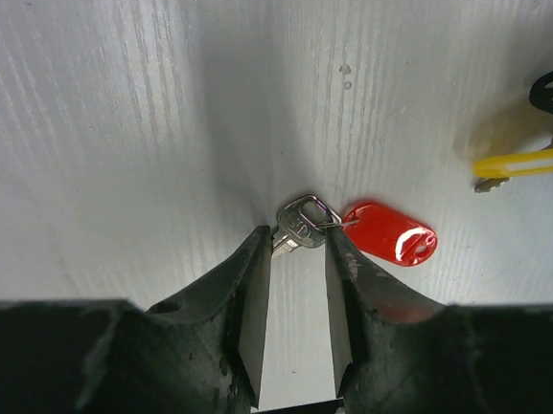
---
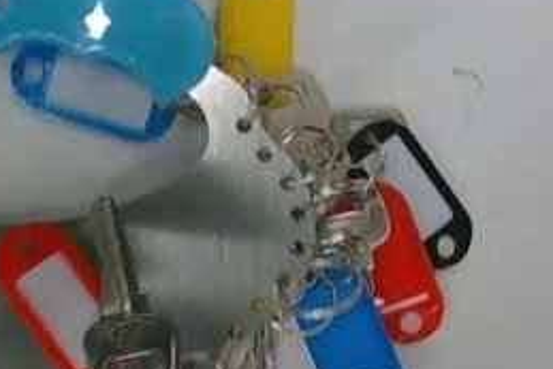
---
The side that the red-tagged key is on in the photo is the left.
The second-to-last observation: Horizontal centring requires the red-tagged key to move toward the left.
